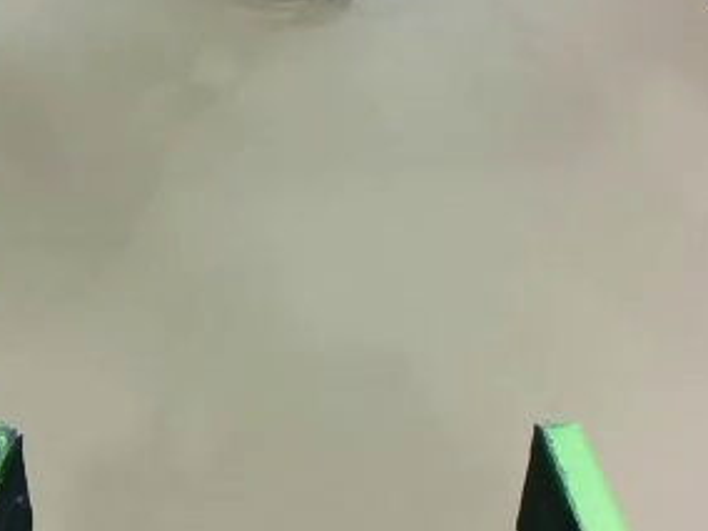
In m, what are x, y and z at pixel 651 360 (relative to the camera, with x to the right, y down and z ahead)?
(0.142, 0.046, 0.412)

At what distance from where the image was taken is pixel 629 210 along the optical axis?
480mm

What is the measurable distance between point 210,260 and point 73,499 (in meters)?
0.130

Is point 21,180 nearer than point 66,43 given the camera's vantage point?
Yes

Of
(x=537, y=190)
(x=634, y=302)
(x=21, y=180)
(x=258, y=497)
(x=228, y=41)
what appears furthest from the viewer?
(x=228, y=41)

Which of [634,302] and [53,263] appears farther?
[634,302]

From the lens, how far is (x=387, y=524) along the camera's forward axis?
1.088ft

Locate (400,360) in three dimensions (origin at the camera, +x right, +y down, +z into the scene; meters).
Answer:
(0.020, 0.040, 0.385)

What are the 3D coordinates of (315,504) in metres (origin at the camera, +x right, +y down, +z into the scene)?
(-0.013, 0.090, 0.331)

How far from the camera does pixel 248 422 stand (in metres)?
0.348

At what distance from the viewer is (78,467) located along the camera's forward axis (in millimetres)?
320

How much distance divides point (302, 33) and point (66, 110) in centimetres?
15.7

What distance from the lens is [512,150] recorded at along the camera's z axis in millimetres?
493

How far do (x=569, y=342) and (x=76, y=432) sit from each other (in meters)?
0.222

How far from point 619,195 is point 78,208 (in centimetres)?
28.7

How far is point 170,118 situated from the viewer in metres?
0.455

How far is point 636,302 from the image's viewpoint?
17.18 inches

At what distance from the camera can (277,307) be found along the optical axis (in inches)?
15.32

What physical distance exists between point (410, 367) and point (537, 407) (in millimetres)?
58

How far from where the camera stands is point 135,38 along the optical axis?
0.497 metres

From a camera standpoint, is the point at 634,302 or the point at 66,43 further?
the point at 66,43

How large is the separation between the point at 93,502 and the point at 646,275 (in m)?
0.292

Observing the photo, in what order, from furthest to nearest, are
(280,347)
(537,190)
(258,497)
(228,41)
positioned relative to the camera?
(228,41)
(537,190)
(280,347)
(258,497)
